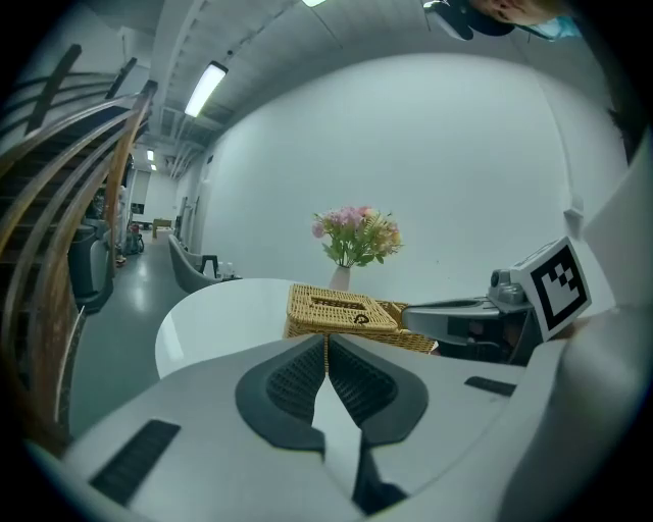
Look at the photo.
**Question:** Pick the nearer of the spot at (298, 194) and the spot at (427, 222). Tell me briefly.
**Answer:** The spot at (427, 222), I think.

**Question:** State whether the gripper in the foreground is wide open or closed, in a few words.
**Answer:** Closed or nearly closed

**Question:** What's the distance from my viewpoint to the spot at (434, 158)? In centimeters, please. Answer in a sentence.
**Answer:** It's 47.6 cm away.

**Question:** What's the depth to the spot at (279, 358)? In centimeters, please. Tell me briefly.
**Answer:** Estimated at 6.8 cm.

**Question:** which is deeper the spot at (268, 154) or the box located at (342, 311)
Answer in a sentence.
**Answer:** The spot at (268, 154) is further away.

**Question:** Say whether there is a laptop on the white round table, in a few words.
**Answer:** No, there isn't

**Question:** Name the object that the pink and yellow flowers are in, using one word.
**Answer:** Vase

